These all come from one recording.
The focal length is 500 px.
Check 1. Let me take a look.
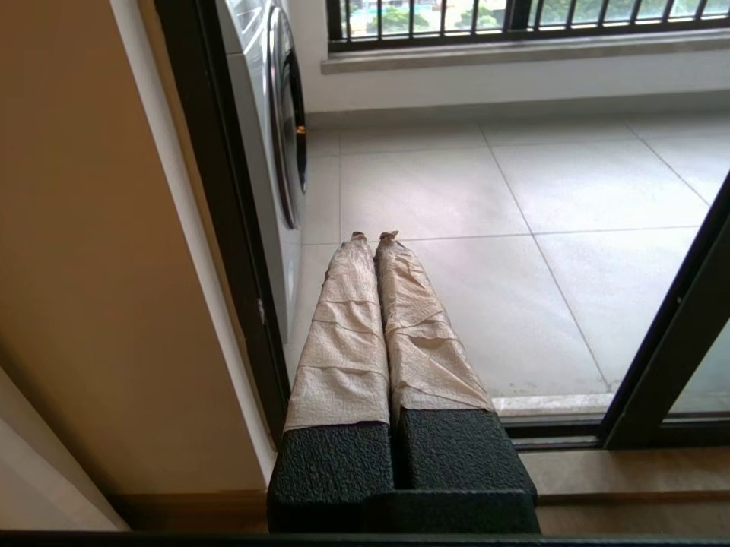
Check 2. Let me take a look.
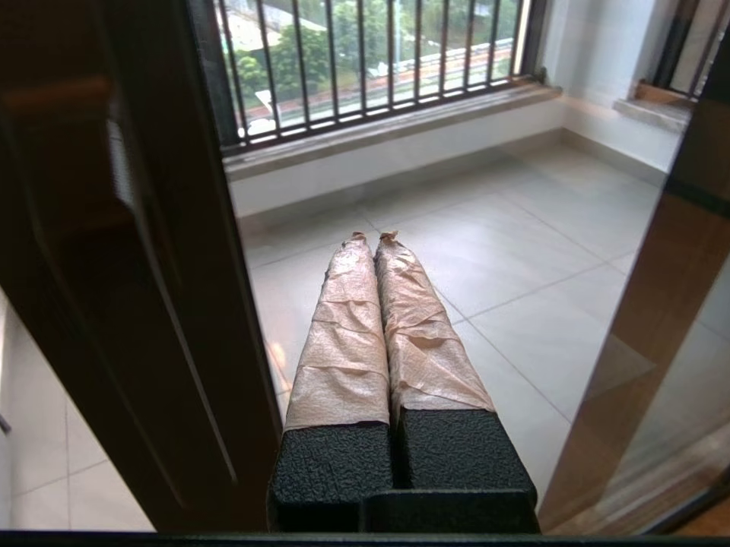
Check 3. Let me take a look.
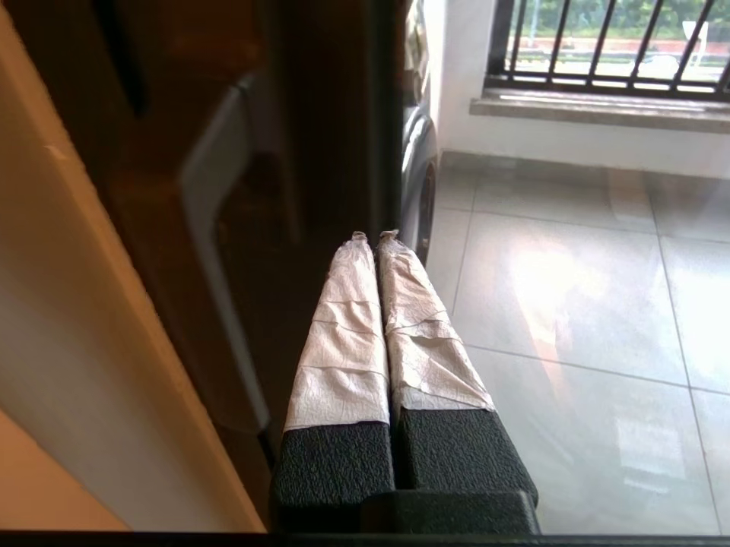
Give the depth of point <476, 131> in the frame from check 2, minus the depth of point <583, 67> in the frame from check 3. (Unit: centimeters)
65 centimeters.
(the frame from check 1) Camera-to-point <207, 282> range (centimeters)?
Roughly 50 centimeters.
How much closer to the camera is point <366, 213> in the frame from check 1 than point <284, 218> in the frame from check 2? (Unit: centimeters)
36 centimeters.
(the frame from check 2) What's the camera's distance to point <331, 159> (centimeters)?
Roughly 200 centimeters.
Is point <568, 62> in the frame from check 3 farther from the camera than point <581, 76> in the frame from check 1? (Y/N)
N.
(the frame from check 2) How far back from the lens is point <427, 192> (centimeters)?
Roughly 218 centimeters.
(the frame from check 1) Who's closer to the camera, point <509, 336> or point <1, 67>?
Point <1, 67>.
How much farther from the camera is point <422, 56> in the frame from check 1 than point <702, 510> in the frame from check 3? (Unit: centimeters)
87 centimeters.
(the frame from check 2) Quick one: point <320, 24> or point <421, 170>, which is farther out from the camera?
Point <421, 170>.
